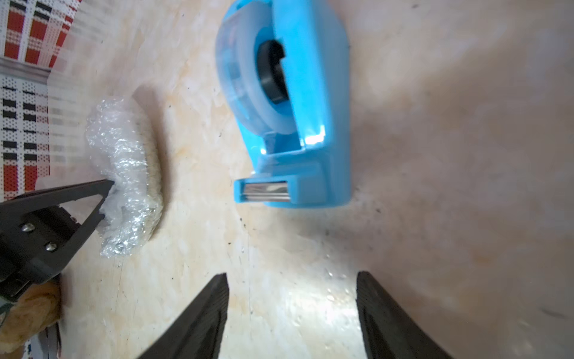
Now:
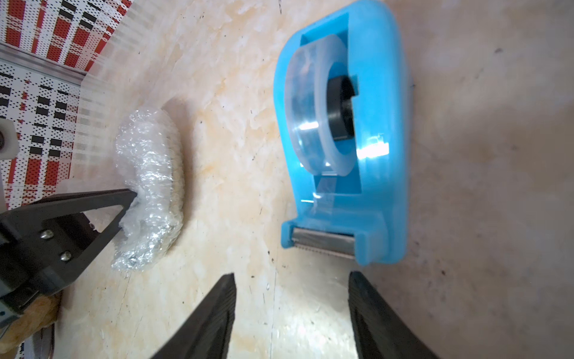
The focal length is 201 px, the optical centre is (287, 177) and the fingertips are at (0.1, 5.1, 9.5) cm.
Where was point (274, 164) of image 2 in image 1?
[238, 137]
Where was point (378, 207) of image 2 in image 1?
[316, 158]
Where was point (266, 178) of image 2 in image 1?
[233, 152]
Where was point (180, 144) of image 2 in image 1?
[151, 130]
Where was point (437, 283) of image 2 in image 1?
[374, 220]
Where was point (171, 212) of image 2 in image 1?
[149, 195]
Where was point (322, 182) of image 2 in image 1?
[270, 144]
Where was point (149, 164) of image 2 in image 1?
[122, 152]
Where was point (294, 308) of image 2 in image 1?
[266, 263]
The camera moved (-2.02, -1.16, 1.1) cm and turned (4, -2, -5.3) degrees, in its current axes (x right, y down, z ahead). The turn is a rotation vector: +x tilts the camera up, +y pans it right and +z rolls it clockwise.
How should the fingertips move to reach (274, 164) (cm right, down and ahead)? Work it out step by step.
Match in image 1: (238, 137)
Lens distortion: small
Without the rotation = (238, 137) rotated by (-4, 2, 5.3) degrees = (249, 148)
Disparity in x = 249 - 274 = -25 px
Pixels from centre = 249 - 287 = -38 px
Depth = (focal length × move right - pixels from centre × move ahead) / disparity = (201 × (-2.02) - (-38) × 1.1) / (-25) = (-406.02 - (-41.8)) / (-25) = -364.22 / (-25) = 14.6 cm
Right of the camera = (x - centre x) × depth / focal length = (274 - 287) × 14.6 / 201 = -0.9 cm
Down from the camera = (y - centre y) × depth / focal length = (164 - 177) × 14.6 / 201 = -0.9 cm
Offset = (right, down, depth) - fingertips = (-0.9, -0.9, 14.6) - (0.1, 5.1, 9.5) = (-1.0, -6.0, 5.1) cm
Between the fingers? no
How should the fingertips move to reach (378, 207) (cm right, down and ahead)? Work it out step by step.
Match in image 1: (316, 158)
Lens distortion: small
Without the rotation = (316, 158) rotated by (-4, 2, 5.3) degrees = (324, 175)
Disparity in x = 324 - 378 = -54 px
Pixels from centre = 324 - 287 = 37 px
Depth = (focal length × move right - pixels from centre × move ahead) / disparity = (201 × (-2.02) - 37 × 1.1) / (-54) = (-406.02 - 40.7) / (-54) = -446.72 / (-54) = 8.3 cm
Right of the camera = (x - centre x) × depth / focal length = (378 - 287) × 8.3 / 201 = 3.8 cm
Down from the camera = (y - centre y) × depth / focal length = (207 - 177) × 8.3 / 201 = 1.2 cm
Offset = (right, down, depth) - fingertips = (3.8, 1.2, 8.3) - (0.1, 5.1, 9.5) = (3.7, -3.9, -1.2) cm
Between the fingers? no
